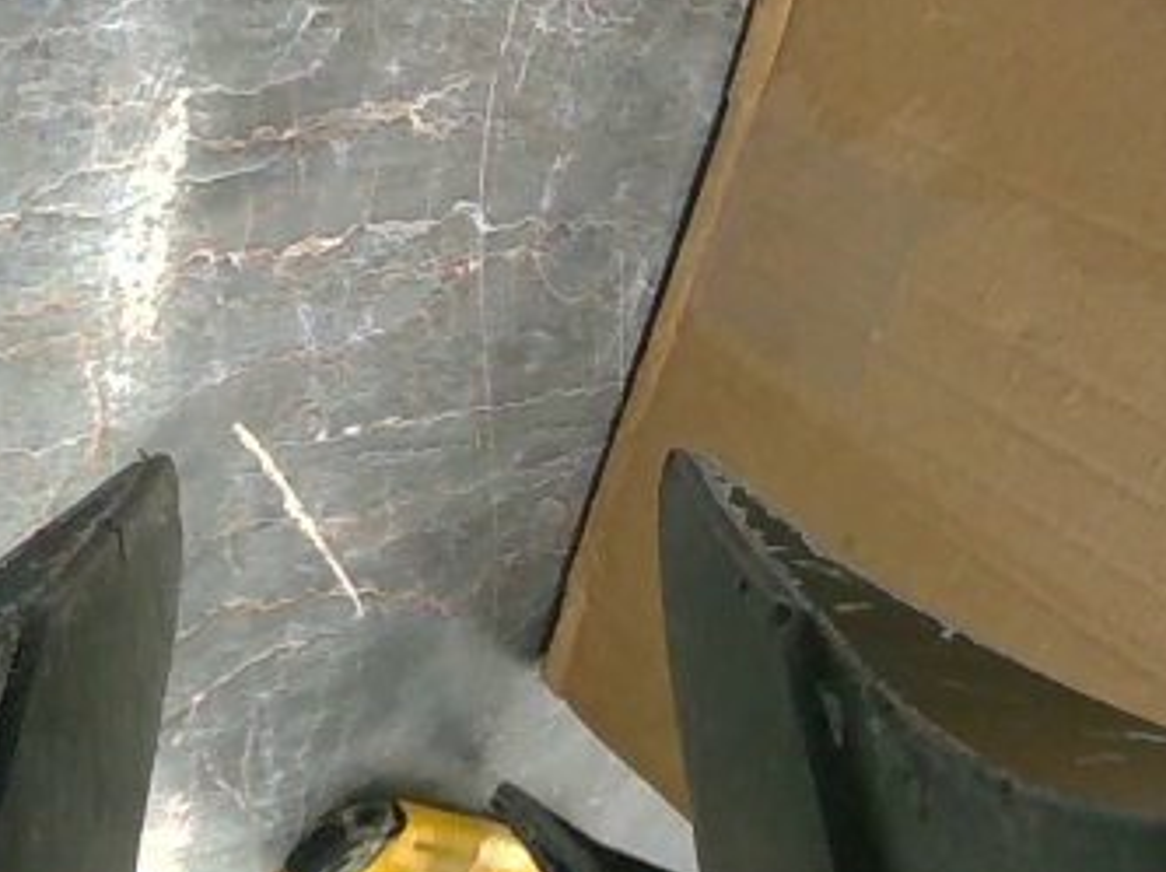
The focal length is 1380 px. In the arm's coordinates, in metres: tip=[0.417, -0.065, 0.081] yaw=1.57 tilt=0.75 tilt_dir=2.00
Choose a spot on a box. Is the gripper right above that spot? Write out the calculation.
Box: pixel (1101, 292)
Going straight down, the gripper lands at: (86, 239)
Error right in the image ≈ 0.131 m
Error up in the image ≈ -0.021 m
Image right, in the arm's axes = (cos(yaw), sin(yaw)) = (cos(1.57), sin(1.57)) = (0.001, 1.000)
Image up, in the arm's axes = (-sin(yaw), cos(yaw)) = (-1.000, 0.001)
Move = error right × image right + error up × image up = 0.131 × (0.001, 1.000) + (-0.021) × (-1.000, 0.001) = (0.021, 0.131) m
New position = tip + move = (0.417, -0.065) + (0.021, 0.131) = (0.438, 0.066) m
Length of the move = √(0.021² + 0.131²) = 0.133 m
Lined up (within 0.02 m)? 0.133 ≥ 0.02, so no
